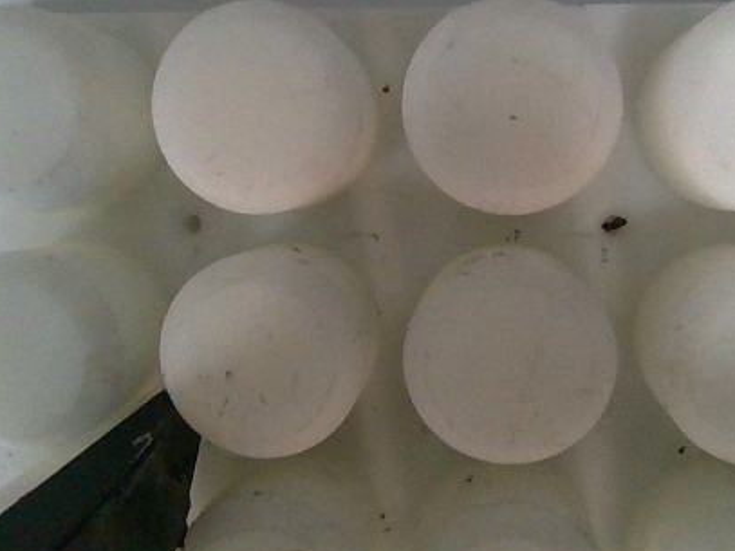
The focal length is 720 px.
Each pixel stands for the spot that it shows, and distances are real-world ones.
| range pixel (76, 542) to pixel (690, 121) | 77 mm. |
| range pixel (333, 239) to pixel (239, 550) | 41 mm. |
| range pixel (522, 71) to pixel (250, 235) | 45 mm. |
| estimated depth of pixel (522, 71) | 77 mm. |
